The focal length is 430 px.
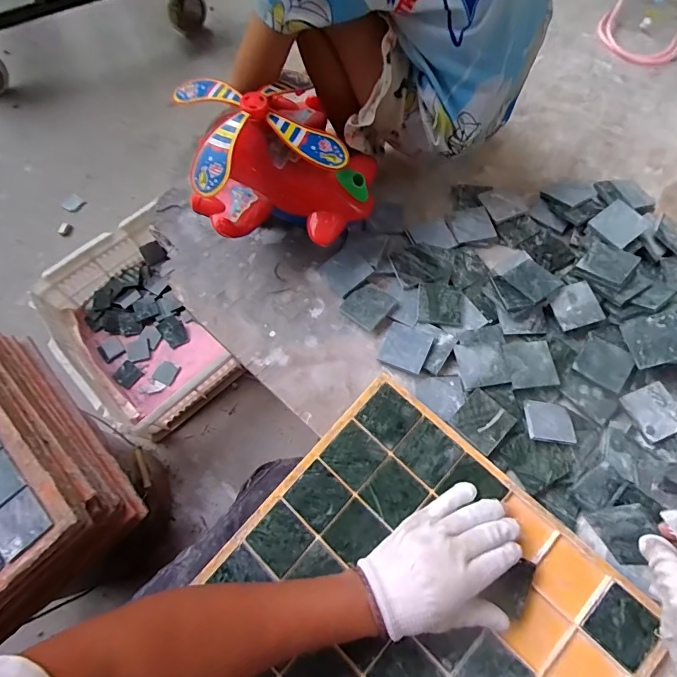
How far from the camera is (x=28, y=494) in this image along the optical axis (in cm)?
40.5

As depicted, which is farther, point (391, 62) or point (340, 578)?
point (391, 62)

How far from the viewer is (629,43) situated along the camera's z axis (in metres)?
0.648

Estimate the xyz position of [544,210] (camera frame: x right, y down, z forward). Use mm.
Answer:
(257, -159, 532)

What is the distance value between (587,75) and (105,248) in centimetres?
86.0

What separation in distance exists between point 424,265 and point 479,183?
15.4 centimetres

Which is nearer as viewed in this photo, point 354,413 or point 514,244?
point 354,413

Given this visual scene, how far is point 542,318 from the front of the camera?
47.0 centimetres

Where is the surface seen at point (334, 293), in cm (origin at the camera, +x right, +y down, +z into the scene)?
(-0.5, -5.1, 49.1)

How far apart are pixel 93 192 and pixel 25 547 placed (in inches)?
30.40

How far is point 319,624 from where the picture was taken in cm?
32.0

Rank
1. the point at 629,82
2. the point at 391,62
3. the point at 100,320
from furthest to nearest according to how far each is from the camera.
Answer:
1. the point at 100,320
2. the point at 629,82
3. the point at 391,62

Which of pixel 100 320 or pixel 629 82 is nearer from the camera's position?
pixel 629 82

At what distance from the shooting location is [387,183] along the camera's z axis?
0.552 m

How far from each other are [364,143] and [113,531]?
0.521 m

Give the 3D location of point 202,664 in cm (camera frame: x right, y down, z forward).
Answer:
(-9.1, 21.8, 28.6)

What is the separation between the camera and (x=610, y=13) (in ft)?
2.156

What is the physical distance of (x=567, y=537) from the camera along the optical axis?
1.232ft

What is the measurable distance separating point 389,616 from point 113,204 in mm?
978

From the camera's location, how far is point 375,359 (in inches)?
18.31

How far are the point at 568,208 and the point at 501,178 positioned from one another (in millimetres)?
96

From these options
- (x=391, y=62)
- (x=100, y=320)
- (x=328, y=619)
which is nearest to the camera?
(x=328, y=619)

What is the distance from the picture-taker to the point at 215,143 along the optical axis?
0.397 metres
